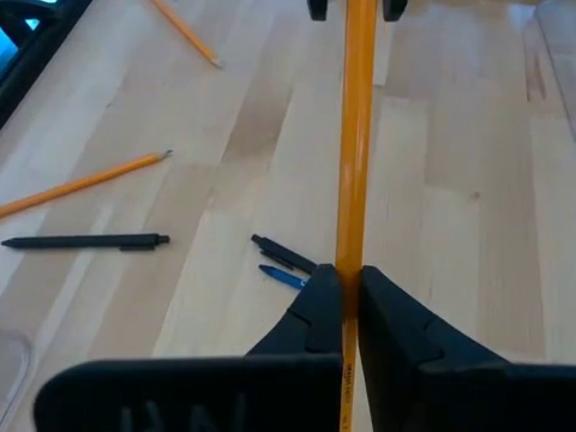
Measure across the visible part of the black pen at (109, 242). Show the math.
Physical span ~ 14.0 cm
Edges: (7, 246), (168, 241)
Apparent span = sqrt((168 - 7)**2 + (246 - 241)**2) = 161 px
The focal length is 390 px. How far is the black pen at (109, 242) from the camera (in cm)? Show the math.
Distance from the camera = focal length * physical span / apparent span = 390 * 14.0 / 161 = 33.9 cm
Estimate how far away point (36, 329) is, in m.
0.298
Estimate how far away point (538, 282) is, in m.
0.298
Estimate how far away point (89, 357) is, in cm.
28.7
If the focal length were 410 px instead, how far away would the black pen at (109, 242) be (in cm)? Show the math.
Distance from the camera = focal length * physical span / apparent span = 410 * 14.0 / 161 = 35.7 cm
